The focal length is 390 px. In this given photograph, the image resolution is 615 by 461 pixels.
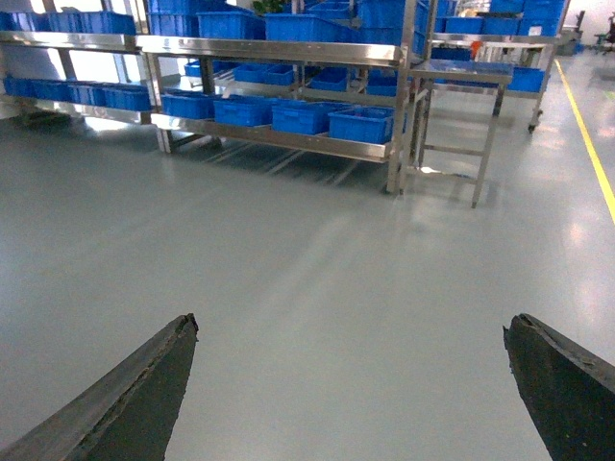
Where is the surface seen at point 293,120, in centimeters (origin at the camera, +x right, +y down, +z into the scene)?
(-13.5, -77.8, 253.3)

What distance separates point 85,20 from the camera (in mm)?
2802

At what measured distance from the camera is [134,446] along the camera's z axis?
0.07 meters

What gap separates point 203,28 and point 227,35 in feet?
0.60

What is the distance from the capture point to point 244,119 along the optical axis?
2624mm

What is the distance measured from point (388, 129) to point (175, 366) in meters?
2.47

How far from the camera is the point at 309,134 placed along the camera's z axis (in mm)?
2485

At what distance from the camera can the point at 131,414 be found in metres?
0.07

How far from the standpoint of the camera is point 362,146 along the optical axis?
2354 mm

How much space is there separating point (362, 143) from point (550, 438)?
7.743 ft

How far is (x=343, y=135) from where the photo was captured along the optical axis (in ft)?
7.88

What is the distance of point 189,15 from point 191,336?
2.89 metres

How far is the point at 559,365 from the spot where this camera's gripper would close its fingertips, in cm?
4.8

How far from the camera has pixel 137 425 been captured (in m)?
0.07

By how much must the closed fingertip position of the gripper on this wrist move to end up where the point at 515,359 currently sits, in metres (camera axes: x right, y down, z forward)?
(0.041, 0.007, -0.007)

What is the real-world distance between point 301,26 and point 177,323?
8.156ft

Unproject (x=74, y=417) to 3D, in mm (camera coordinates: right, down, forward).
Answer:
(-41, 30, 65)

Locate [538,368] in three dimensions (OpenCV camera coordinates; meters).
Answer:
(0.050, 0.029, 0.086)

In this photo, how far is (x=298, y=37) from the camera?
2.26m

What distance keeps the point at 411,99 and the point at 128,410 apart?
2443mm
